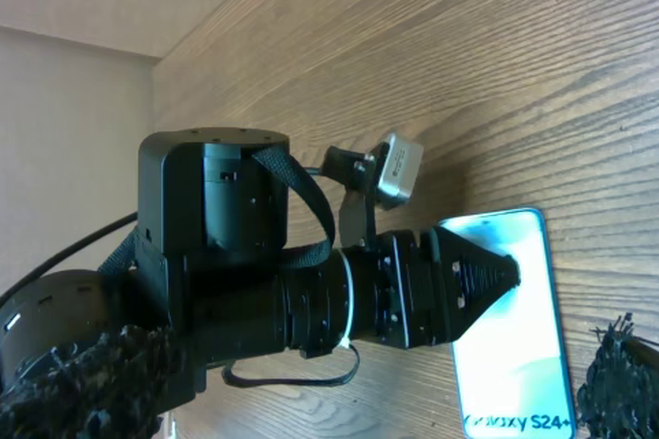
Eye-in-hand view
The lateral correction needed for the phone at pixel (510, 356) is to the right.
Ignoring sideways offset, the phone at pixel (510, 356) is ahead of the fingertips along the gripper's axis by 173 millimeters.
